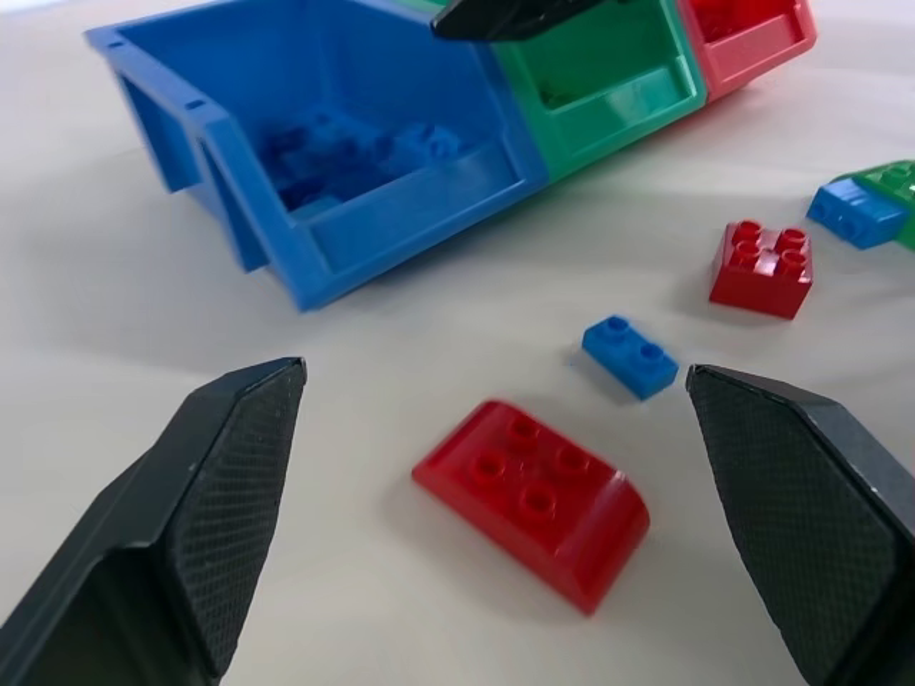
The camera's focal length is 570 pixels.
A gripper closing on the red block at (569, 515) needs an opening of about 34 mm.
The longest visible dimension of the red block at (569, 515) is 60 mm.
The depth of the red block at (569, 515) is 149 mm.
